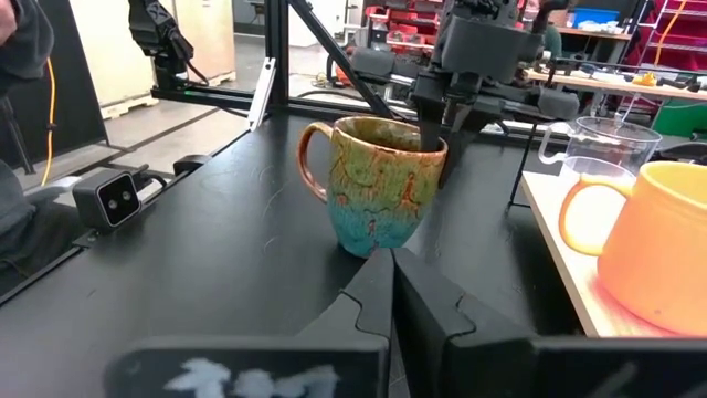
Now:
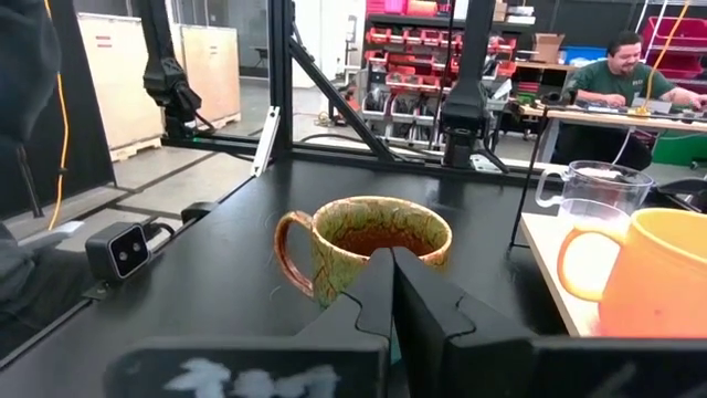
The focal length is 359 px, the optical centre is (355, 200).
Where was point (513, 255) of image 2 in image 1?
[511, 215]
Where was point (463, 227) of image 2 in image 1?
[462, 184]
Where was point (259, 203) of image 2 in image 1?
[253, 157]
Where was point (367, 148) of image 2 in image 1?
[366, 106]
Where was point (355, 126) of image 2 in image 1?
[354, 82]
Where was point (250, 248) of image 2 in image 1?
[244, 200]
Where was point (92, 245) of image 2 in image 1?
[79, 192]
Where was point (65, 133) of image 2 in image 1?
[52, 87]
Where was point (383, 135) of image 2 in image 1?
[383, 96]
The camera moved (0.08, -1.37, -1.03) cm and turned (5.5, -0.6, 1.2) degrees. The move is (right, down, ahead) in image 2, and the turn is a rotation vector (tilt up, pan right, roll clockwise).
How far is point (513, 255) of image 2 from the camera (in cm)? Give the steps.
In image 1: (511, 215)
Lens distortion: small
Without the rotation = (511, 215) rotated by (-5.5, 0.6, -1.2) degrees = (517, 247)
Shift in y = 247 - 255 = -8 px, too small to triangulate
Depth ≈ 44.5 cm
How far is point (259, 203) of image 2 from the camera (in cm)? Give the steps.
In image 1: (253, 157)
Lens distortion: small
Without the rotation = (253, 157) rotated by (-5.5, 0.6, -1.2) degrees = (257, 194)
Shift in y = 194 - 203 = -9 px, too small to triangulate
Depth ≈ 53.2 cm
